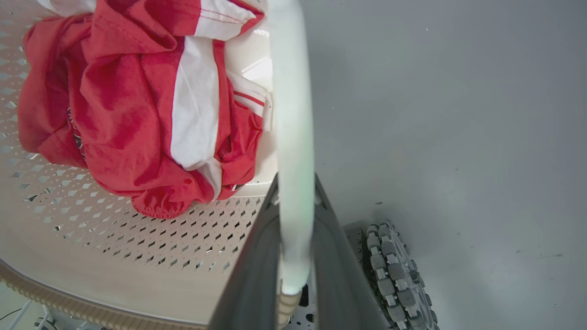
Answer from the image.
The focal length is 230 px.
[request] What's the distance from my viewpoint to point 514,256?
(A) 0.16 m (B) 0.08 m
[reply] (A) 0.16 m
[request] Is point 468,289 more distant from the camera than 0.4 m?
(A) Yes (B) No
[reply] (B) No
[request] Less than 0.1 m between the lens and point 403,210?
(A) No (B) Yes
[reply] (A) No
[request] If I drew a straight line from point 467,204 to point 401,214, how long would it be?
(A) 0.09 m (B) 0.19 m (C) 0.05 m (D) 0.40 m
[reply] (C) 0.05 m
